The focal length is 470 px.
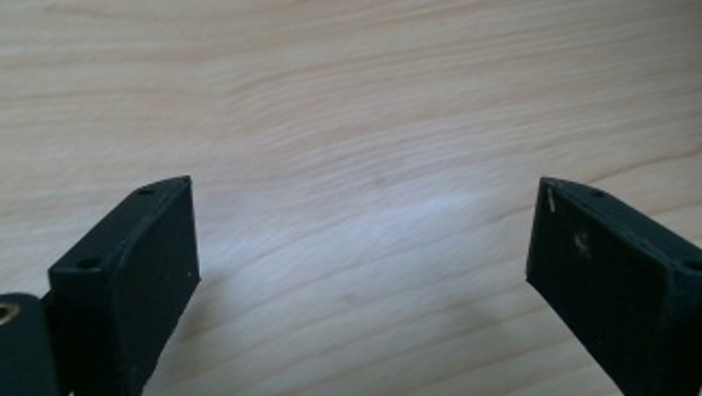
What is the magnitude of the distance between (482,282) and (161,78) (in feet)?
0.347

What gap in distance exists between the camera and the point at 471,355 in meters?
0.109

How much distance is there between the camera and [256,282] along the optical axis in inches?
4.32

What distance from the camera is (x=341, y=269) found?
11.5 centimetres

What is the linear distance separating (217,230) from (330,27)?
0.266 feet

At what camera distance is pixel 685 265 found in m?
0.069

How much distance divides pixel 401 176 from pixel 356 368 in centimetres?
5.2

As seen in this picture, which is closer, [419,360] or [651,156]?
[419,360]

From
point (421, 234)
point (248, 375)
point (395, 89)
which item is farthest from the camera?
point (395, 89)

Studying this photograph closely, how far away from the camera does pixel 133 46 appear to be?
0.456 ft

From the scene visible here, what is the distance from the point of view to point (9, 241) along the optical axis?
10.5 centimetres

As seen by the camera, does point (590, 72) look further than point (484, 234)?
Yes

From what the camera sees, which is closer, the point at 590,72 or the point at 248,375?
the point at 248,375

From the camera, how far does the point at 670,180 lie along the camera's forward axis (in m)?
0.143

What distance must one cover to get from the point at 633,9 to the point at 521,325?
0.139 m

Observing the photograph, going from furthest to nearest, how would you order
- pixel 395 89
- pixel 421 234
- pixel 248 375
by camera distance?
pixel 395 89 > pixel 421 234 > pixel 248 375

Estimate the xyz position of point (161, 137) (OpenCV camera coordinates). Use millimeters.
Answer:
(-52, -17, 125)

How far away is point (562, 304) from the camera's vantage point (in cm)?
9.0

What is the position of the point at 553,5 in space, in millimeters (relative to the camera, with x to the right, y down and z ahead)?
(75, -72, 177)

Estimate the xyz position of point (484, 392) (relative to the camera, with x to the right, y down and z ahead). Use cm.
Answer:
(2.9, 4.2, 10.6)

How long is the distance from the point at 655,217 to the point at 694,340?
77mm

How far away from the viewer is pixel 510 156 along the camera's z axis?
13.9 centimetres

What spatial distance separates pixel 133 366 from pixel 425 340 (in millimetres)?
65
